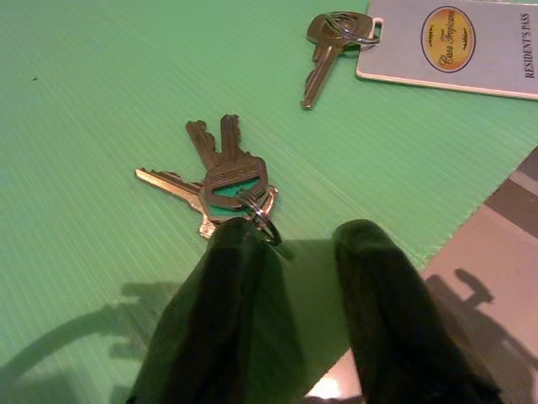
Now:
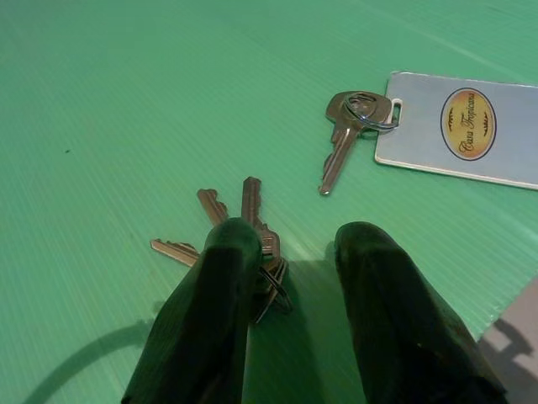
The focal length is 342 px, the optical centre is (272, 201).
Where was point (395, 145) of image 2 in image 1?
[376, 60]
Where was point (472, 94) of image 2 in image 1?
[451, 12]
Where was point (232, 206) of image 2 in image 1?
[214, 124]
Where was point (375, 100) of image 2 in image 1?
[356, 19]
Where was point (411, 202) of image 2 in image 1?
[392, 112]
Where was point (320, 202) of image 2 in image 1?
[302, 116]
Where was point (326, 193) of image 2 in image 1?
[308, 107]
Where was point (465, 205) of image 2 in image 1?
[444, 113]
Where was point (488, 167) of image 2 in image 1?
[467, 77]
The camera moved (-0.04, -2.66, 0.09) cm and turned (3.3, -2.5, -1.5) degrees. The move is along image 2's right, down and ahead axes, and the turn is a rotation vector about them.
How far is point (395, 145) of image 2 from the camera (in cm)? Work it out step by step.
In image 1: (376, 60)
Lens distortion: small
With the camera's turn undone = (376, 60) rotated by (-3.3, 2.5, 1.5) degrees = (393, 84)
Shift in y = 84 − 145 = -61 px
Pixels from centre = 84 − 201 = -117 px
Depth = (focal length × move down − pixels from centre × move ahead) / shift = (342 × (-2.66) − (-117) × 0.09) / (-61) = (-909.72 − (-10.53)) / (-61) = -899.19 / (-61) = 14.7 cm
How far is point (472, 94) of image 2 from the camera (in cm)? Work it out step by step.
In image 1: (451, 12)
Lens distortion: small
With the camera's turn undone = (451, 12) rotated by (-3.3, 2.5, 1.5) degrees = (469, 38)
Shift in y = 38 − 94 = -56 px
Pixels from centre = 38 − 201 = -163 px
Depth = (focal length × move down − pixels from centre × move ahead) / shift = (342 × (-2.66) − (-163) × 0.09) / (-56) = (-909.72 − (-14.67)) / (-56) = -895.05 / (-56) = 16.0 cm
